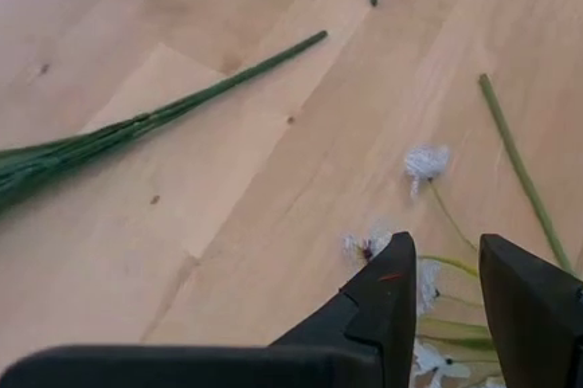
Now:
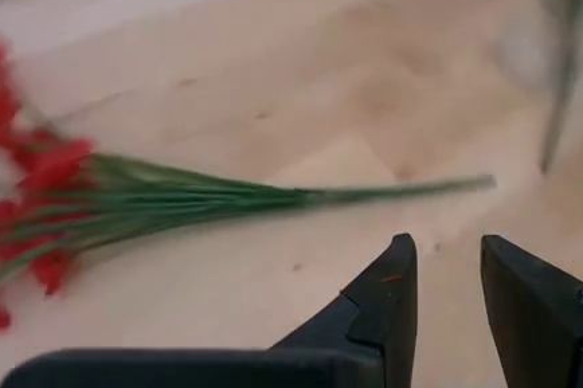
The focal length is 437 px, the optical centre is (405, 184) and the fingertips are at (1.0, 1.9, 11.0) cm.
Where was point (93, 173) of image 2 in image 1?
out of view
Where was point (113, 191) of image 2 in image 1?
out of view
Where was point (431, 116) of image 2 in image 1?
out of view
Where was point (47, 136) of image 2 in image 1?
out of view
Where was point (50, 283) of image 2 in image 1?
out of view
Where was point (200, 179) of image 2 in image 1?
[3, 157]
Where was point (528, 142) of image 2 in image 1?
out of view
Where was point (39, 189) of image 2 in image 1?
out of view
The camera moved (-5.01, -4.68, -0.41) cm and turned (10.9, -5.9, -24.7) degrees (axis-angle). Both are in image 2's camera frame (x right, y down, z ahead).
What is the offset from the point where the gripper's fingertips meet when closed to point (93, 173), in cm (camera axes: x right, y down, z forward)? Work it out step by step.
Match in image 1: out of view, so can't triangulate
Depth ≈ 22.5 cm
Right of the camera ≈ -16.3 cm
Down from the camera ≈ -0.5 cm
From the fingertips = (right, down, depth) − fingertips = (-16.3, -0.5, 22.5) − (1.0, 1.9, 11.0) = (-17.3, -2.4, 11.5) cm
Would closing now pinch that exact spot? no
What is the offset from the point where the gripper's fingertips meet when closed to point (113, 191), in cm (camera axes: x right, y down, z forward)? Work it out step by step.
Match in image 1: out of view, so can't triangulate
Depth ≈ 22.3 cm
Right of the camera ≈ -15.1 cm
Down from the camera ≈ 0.4 cm
From the fingertips = (right, down, depth) − fingertips = (-15.1, 0.4, 22.3) − (1.0, 1.9, 11.0) = (-16.1, -1.5, 11.3) cm
Would closing now pinch that exact spot? no
